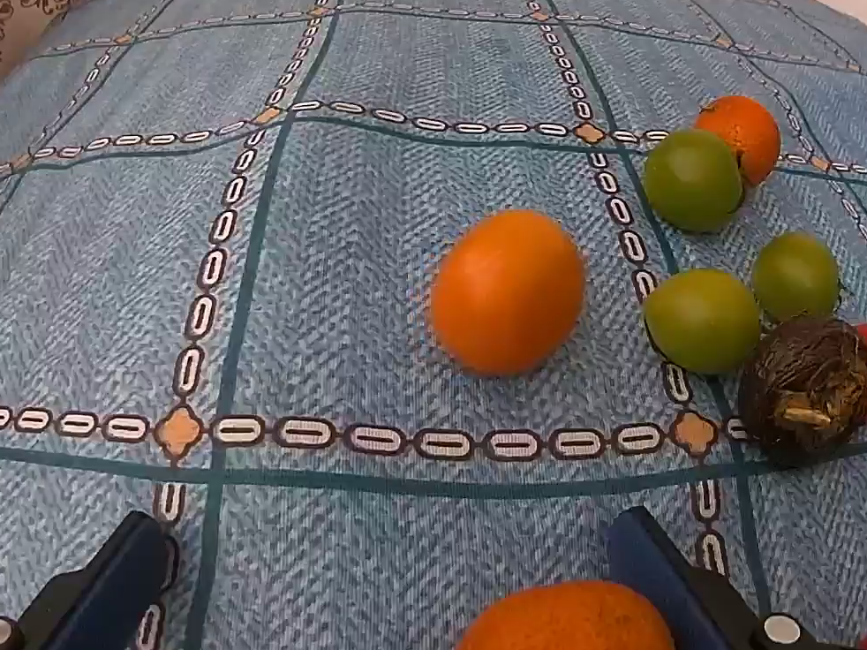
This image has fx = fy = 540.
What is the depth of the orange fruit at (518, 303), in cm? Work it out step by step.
Real span ≈ 3.3 cm
Edge pixels: (456, 243), (560, 343)
Apparent span = √((560 - 456)² + (343 - 243)²) = 144 px
Distance from the camera = focal length × real span / apparent span = 540 × 3.3 / 144 = 12.4 cm
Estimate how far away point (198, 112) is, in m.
0.205
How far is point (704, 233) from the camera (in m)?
0.159
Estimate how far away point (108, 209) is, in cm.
17.3
